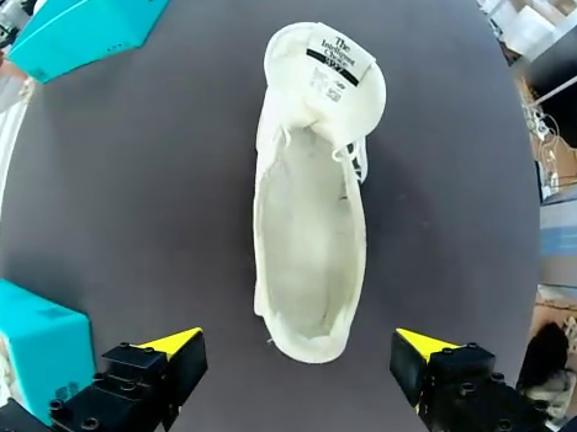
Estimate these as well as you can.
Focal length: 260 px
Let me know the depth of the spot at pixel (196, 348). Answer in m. That's 0.091m.
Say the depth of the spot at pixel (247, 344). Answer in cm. 24.8cm, roughly.
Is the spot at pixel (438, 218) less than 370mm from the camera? yes
